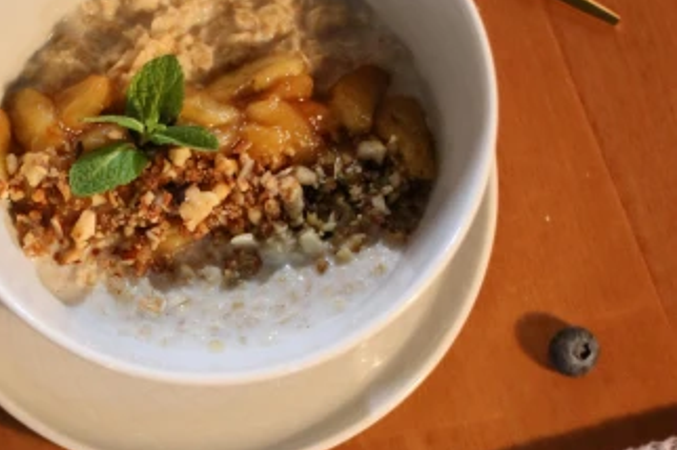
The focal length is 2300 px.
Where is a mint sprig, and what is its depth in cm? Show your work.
Location: (141, 129)
Edges: (83, 194), (183, 72)
Size in the image = sqrt((183 - 83)^2 + (194 - 72)^2) = 158 px
Physical size ≈ 4.0 cm
Distance from the camera = focal length * physical size / size in the image = 2300 * 4.0 / 158 = 58.2 cm
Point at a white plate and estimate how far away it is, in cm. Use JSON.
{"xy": [179, 406], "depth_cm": 60.5}
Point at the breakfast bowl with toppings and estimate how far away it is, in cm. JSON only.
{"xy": [211, 114], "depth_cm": 59.3}
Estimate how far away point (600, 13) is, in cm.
64.1
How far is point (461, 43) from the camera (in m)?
0.57
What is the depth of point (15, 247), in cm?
59.1
